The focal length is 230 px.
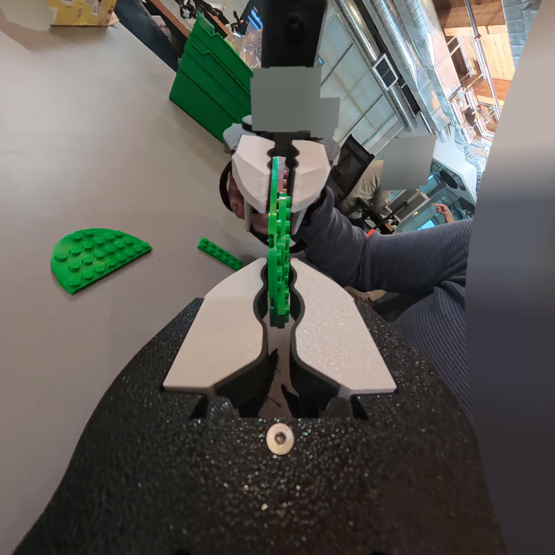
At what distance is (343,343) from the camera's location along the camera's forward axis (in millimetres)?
76

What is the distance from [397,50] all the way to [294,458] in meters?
6.414

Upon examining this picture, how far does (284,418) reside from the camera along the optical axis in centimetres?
16.7

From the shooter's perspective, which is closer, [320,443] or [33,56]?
[320,443]

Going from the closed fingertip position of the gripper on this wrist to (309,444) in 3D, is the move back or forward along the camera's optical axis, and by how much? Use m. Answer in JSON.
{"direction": "back", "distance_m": 0.095}

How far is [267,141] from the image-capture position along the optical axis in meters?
0.174

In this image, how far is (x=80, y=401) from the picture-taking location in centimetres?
10.1

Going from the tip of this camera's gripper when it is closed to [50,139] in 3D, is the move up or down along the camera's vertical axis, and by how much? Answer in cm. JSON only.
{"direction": "up", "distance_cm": 9.7}

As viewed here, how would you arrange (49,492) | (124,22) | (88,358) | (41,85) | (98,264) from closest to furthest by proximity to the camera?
1. (49,492)
2. (88,358)
3. (98,264)
4. (41,85)
5. (124,22)

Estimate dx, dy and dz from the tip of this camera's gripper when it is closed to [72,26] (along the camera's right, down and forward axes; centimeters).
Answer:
(-29.3, -35.1, 19.0)

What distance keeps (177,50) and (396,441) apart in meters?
2.161

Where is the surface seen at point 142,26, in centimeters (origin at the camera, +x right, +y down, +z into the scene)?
(-77.4, -143.6, 133.2)

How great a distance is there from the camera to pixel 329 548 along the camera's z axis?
3.7 centimetres

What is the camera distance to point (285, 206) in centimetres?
11.1

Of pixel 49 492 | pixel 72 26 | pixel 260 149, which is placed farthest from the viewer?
pixel 72 26

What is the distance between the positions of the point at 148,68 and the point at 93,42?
4.57 inches

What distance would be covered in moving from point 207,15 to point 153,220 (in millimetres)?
2721

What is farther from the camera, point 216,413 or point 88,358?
point 88,358

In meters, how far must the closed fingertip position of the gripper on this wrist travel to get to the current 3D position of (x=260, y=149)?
0.083

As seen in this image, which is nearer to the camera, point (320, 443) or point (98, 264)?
point (320, 443)

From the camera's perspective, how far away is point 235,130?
0.188 meters

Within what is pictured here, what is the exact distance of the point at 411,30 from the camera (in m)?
3.775

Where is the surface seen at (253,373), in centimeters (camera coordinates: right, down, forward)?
(-0.7, 2.9, 6.9)

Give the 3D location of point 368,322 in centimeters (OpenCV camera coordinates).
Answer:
(3.3, 1.6, 8.5)

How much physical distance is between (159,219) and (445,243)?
1.249 ft

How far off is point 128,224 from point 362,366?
0.626 feet

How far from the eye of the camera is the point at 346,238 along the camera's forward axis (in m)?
0.385
